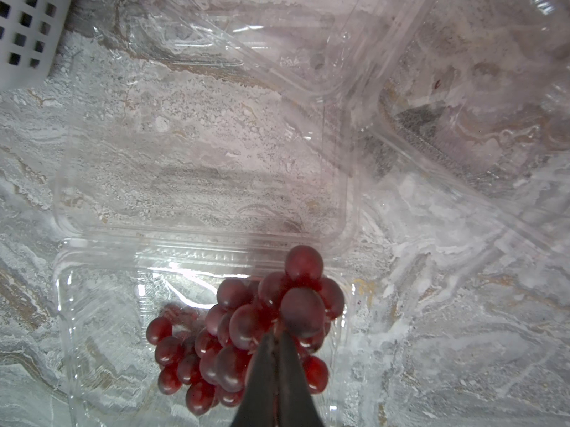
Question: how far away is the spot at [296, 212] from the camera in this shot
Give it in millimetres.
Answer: Somewhere near 177 millimetres.

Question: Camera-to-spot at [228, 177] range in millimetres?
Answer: Roughly 172 millimetres from the viewpoint.

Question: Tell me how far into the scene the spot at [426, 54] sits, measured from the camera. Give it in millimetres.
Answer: 155 millimetres or so.

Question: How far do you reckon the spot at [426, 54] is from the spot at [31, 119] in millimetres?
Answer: Somewhere around 277 millimetres.

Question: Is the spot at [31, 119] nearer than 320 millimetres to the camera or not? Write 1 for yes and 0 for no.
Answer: 1

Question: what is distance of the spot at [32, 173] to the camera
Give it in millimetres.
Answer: 174 millimetres from the camera.

